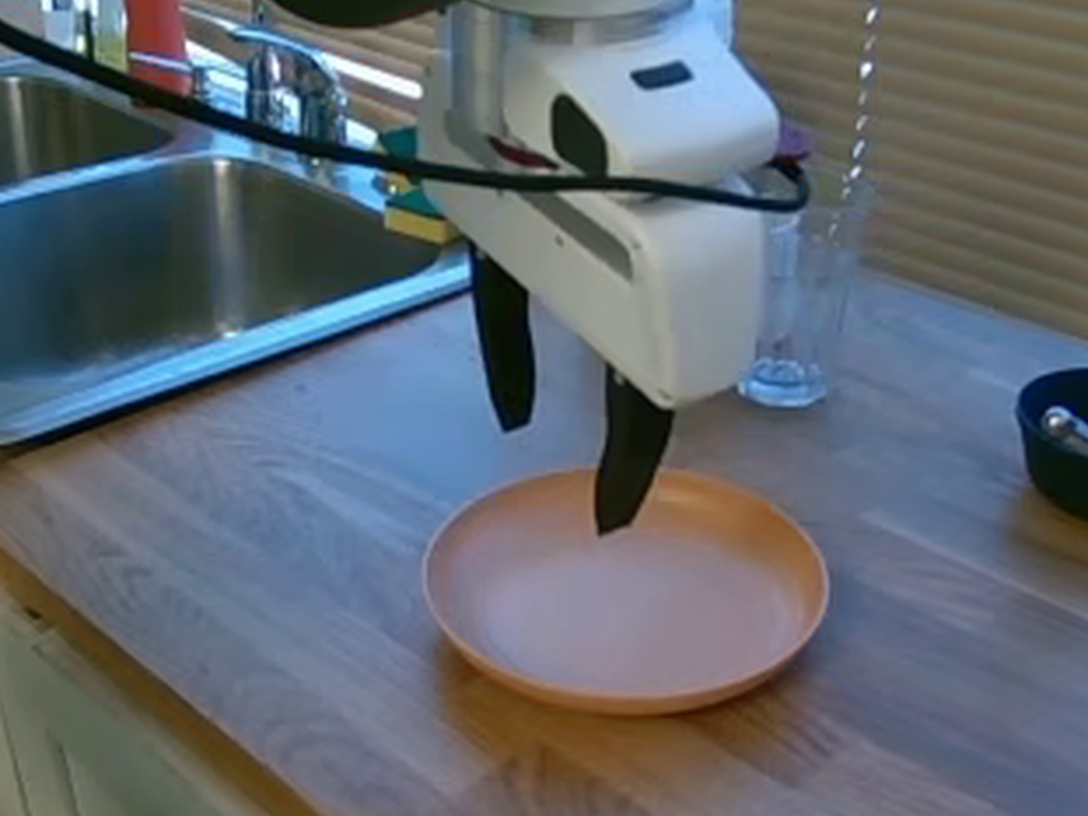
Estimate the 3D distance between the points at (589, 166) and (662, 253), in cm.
3.8
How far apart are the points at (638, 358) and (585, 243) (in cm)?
4.7
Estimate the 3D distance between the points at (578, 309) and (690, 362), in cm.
6.8
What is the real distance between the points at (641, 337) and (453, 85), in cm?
14.6
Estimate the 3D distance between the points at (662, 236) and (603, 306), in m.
0.062
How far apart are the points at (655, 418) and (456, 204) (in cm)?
13.3
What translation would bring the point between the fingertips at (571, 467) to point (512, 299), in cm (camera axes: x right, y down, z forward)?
-2.6, -7.2, -1.8
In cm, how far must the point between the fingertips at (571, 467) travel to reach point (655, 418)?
8.5
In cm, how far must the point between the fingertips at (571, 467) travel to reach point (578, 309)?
11.0
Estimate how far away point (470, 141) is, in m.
0.560
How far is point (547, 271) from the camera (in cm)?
53.0
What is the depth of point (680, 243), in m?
0.445
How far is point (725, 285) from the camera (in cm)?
45.8
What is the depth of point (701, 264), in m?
0.450
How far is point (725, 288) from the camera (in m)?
0.459
